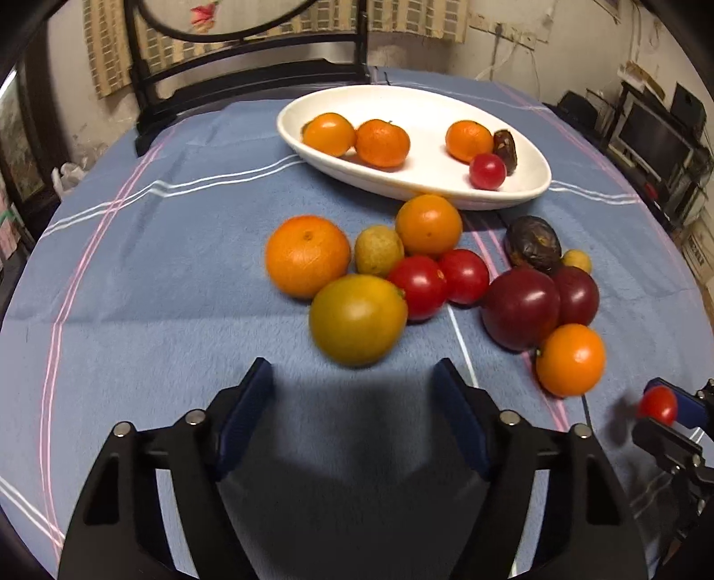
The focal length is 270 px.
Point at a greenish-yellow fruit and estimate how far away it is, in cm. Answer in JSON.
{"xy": [358, 319], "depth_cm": 10.1}
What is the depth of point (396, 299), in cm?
10.7
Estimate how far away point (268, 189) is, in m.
0.192
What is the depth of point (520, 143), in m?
0.222
